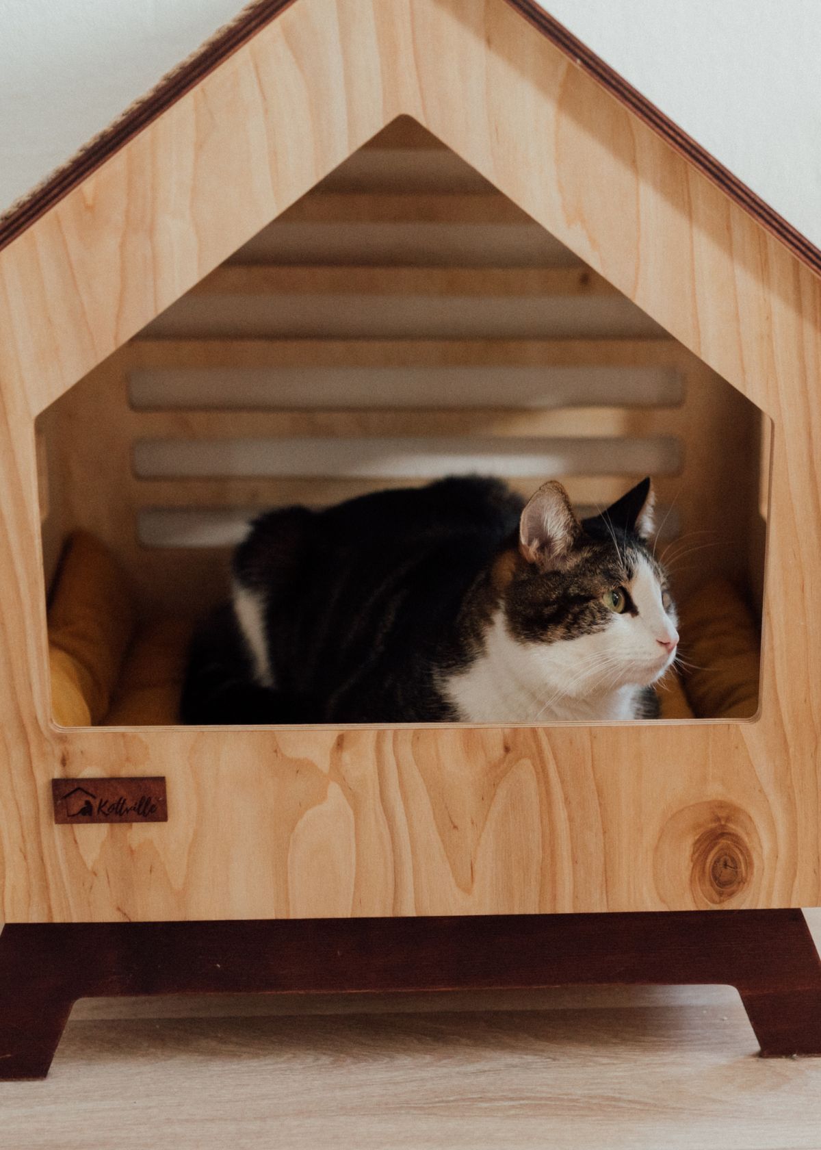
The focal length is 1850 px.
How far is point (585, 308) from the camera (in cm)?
127.1
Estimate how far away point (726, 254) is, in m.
0.884
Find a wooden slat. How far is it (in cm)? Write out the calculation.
Location: (407, 355)
Edges: (126, 351), (697, 360)
Span in the image = √((697 − 126)² + (360 − 351)²) = 571 px
Real span ≈ 39.5 cm
Distance from the camera = focal length × real span ÷ span in the image = 1850 × 39.5 ÷ 571 = 128.0 cm
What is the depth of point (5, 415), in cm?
89.6
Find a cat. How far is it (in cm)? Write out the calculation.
Location: (439, 614)
Edges: (198, 632), (667, 593)
Span in the image = √((667 − 198)² + (632 − 593)²) = 471 px
Real span ≈ 28.3 cm
Distance from the camera = focal length × real span ÷ span in the image = 1850 × 28.3 ÷ 471 = 111.2 cm
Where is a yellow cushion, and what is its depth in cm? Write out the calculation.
Location: (87, 630)
Edges: (81, 725), (94, 539)
Span in the image = √((94 − 81)² + (725 − 539)²) = 186 px
Real span ≈ 12.3 cm
Distance from the camera = focal length × real span ÷ span in the image = 1850 × 12.3 ÷ 186 = 122.3 cm
